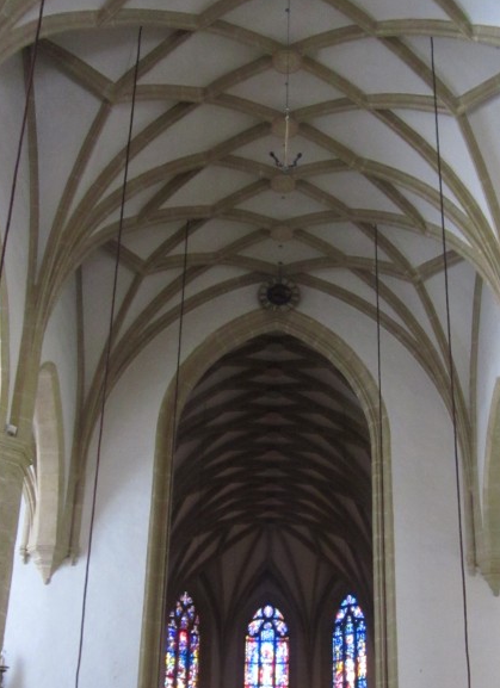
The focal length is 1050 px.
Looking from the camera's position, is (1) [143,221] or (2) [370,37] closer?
(2) [370,37]

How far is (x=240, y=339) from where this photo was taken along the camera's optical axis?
19871 mm

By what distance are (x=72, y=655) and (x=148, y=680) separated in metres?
1.33

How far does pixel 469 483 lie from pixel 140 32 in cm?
951

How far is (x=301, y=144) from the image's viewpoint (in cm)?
1697

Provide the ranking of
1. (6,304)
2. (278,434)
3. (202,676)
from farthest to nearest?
1. (202,676)
2. (278,434)
3. (6,304)

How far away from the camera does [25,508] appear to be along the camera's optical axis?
19099 millimetres

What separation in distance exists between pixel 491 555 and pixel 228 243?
285 inches

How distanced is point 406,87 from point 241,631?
2238 centimetres

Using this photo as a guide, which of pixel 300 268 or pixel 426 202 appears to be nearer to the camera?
pixel 426 202

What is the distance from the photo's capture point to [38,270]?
1527 cm

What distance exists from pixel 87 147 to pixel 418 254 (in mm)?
6108

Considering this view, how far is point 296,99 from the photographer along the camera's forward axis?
1600cm

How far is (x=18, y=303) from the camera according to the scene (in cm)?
1483

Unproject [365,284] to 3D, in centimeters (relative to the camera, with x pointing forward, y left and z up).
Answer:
(1951, -215, 110)

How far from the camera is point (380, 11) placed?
14.0m

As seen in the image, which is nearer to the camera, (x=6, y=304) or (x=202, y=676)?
(x=6, y=304)

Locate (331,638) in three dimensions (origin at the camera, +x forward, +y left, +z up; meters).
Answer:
(32.67, -2.57, -9.39)

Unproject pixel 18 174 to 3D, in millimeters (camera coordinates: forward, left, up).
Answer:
(14886, 3155, 2294)

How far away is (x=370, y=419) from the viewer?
19.2 m

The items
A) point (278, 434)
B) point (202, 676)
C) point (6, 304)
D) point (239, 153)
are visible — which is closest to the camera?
point (6, 304)

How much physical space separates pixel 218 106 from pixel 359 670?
2067 centimetres

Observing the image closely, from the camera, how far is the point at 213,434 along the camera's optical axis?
83.1 ft
